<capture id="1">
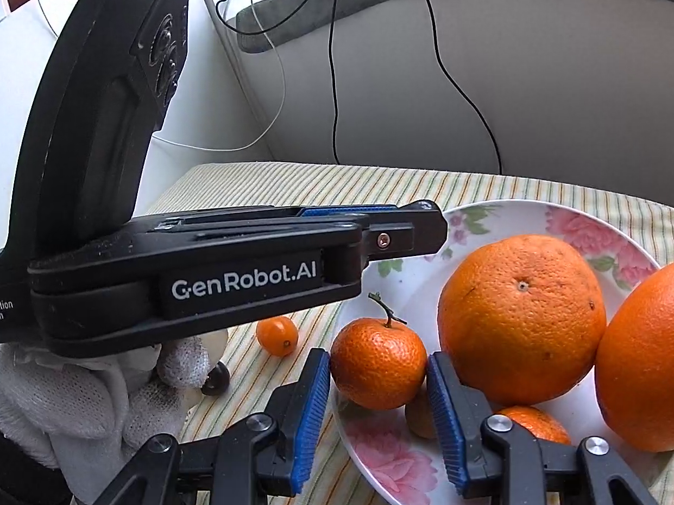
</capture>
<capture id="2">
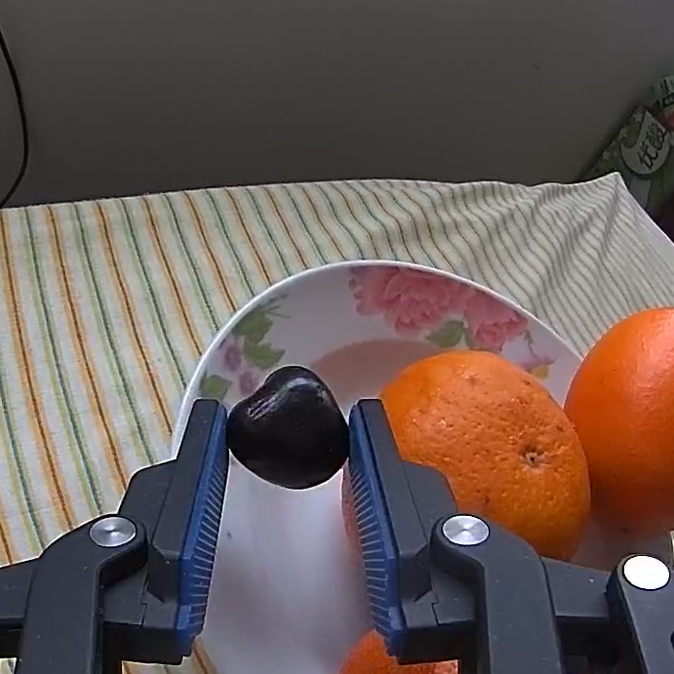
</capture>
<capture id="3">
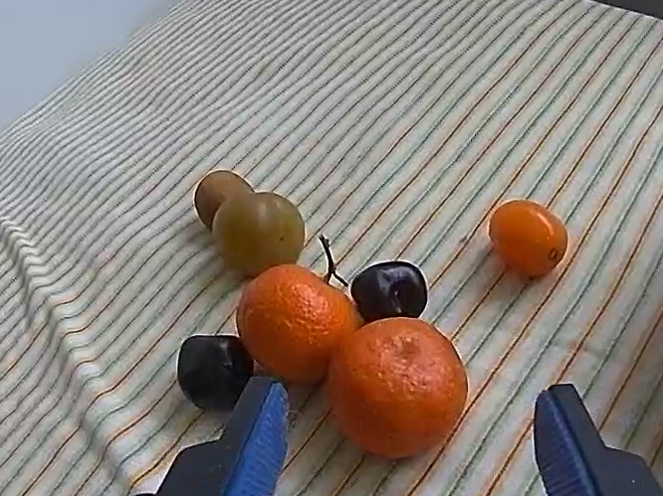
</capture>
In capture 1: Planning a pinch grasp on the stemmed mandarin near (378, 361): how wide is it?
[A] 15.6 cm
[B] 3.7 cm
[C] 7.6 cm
B
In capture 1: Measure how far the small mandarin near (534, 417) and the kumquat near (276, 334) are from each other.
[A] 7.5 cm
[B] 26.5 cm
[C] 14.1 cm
C
